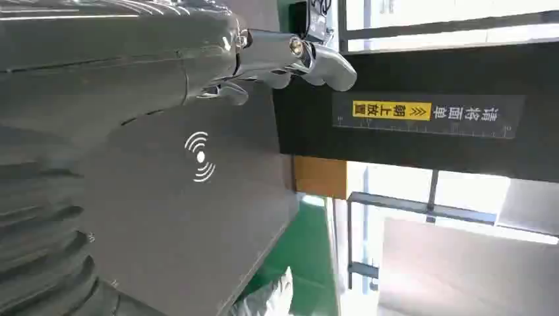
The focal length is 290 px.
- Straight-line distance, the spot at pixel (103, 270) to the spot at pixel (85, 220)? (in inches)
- I get 1.6 inches.
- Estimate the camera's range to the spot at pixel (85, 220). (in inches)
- Somewhere near 7.4 inches.
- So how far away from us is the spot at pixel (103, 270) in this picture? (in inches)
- 8.0 inches, roughly.
